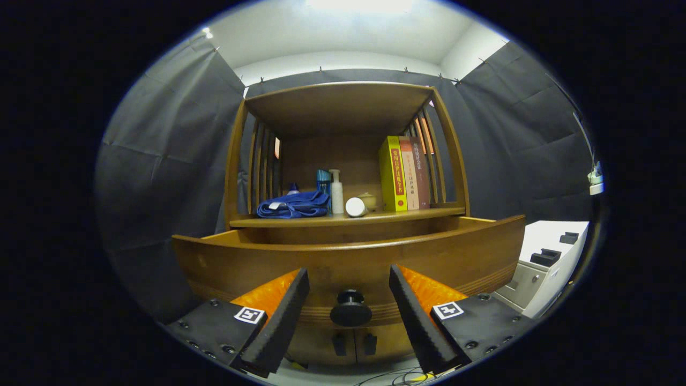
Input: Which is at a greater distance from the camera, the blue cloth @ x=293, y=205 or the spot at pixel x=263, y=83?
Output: The spot at pixel x=263, y=83 is the more distant one.
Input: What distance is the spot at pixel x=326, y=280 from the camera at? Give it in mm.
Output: 165 millimetres from the camera.
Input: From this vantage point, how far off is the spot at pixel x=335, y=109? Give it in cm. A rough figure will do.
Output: The camera is 52 centimetres from the spot at pixel x=335, y=109.
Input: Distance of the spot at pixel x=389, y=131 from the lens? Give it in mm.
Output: It's 722 millimetres away.
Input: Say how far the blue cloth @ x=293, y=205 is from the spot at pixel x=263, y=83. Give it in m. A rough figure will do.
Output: Somewhere around 1.62 metres.
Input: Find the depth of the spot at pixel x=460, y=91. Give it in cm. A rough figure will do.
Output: 119 centimetres or so.
